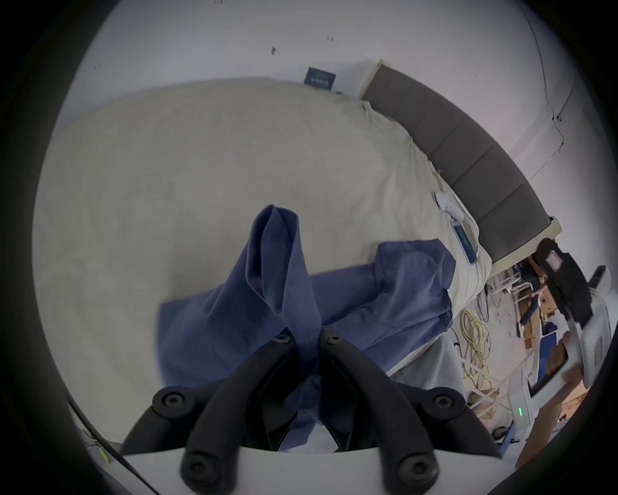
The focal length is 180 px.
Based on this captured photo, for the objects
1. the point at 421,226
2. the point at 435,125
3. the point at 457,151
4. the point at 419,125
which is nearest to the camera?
the point at 421,226

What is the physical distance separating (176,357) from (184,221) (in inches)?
6.68

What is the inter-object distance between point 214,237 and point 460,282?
0.526 m

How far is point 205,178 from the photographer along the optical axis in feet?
0.813

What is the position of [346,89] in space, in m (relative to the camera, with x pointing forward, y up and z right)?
(0.833, 0.981, 0.230)

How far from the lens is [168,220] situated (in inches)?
7.85

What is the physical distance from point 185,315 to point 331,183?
0.316 metres

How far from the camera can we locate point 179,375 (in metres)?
0.122

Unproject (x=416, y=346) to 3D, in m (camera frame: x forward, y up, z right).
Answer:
(0.231, -0.156, 0.171)

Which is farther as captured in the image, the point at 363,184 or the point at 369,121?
the point at 369,121

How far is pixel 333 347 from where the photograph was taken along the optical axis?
0.080 metres

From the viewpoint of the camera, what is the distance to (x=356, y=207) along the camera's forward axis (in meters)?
0.328

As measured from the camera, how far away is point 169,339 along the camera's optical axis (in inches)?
5.39

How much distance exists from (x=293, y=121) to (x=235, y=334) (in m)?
0.496

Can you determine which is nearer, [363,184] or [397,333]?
[397,333]

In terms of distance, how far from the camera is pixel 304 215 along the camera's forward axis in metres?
0.280

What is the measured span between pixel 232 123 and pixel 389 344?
20.73 inches

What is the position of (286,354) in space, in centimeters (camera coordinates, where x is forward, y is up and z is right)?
(7.7, -5.0, -1.1)

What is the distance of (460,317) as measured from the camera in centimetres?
100.0

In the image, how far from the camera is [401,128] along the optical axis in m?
0.611

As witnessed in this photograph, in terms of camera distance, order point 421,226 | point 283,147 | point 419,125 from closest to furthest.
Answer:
1. point 283,147
2. point 421,226
3. point 419,125

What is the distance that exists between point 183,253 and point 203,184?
0.116 m
